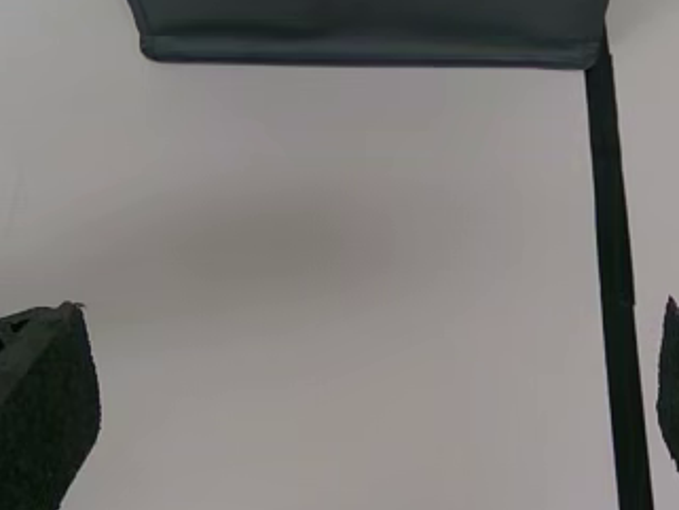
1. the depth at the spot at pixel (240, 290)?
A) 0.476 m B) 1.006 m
A
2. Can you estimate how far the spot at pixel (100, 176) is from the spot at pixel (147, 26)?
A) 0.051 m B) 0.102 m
B
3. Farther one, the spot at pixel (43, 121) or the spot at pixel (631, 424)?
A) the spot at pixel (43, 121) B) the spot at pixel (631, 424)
A
